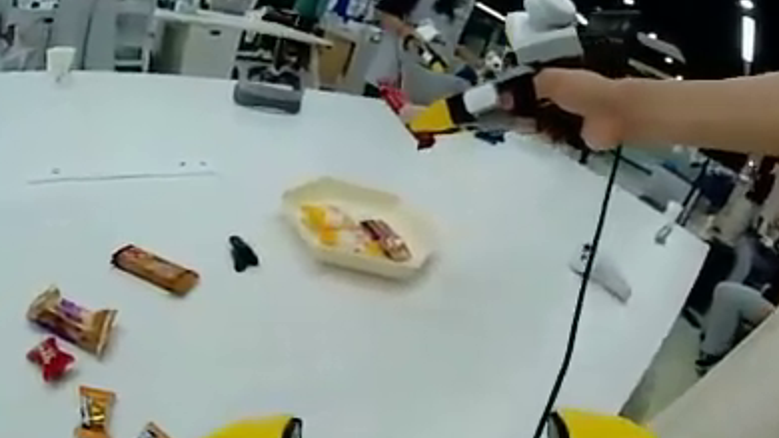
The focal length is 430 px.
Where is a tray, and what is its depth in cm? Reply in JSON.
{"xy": [362, 203], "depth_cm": 62.1}
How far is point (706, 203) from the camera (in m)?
3.824
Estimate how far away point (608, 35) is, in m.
1.813
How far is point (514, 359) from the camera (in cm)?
43.2
